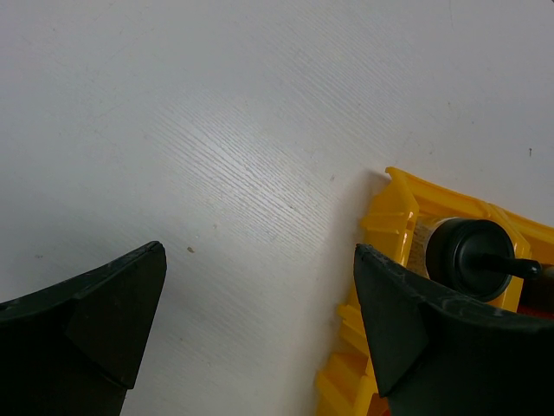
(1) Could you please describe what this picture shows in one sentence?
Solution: Two dark gripper fingers are held apart above a pale grey surface, with a yellow bin at the lower right holding a clear container with a black lid.
(2) distance from camera to the black-lidded jar @ (472, 255) in centimetres? Tell me briefly.
Solution: I'd say 24.4 cm.
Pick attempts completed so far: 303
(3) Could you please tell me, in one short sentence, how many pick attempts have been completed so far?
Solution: So far, 303 pick attempts have been completed.
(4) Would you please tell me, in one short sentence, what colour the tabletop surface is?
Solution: The surface is pale grey.
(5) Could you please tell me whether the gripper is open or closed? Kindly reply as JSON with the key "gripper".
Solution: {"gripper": "open"}
